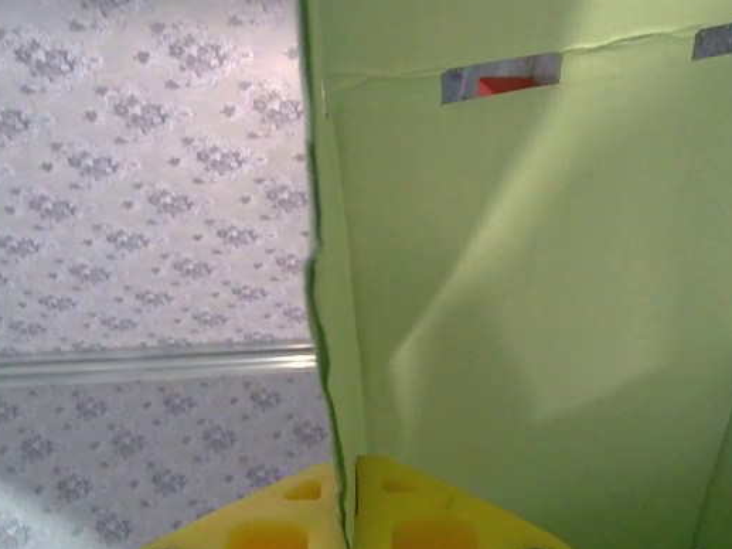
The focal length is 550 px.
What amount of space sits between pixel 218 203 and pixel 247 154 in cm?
7.8

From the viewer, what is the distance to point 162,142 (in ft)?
1.790

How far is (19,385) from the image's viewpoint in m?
0.825

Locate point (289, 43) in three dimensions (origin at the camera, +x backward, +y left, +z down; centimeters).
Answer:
(-47.6, 6.6, -19.9)

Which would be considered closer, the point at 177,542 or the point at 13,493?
the point at 177,542

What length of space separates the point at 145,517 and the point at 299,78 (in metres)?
0.592

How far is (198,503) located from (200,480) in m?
0.031

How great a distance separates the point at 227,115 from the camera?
20.80 inches

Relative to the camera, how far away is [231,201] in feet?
2.018

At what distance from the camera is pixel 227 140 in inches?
21.68

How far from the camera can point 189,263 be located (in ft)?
2.270

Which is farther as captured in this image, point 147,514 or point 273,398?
point 273,398

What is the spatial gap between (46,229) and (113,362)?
28.1 centimetres

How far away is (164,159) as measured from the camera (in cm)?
56.1

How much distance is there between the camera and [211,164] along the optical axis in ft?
1.881

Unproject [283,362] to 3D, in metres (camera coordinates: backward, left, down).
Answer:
(-0.851, 0.128, 0.137)

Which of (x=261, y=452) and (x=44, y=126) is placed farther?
(x=261, y=452)
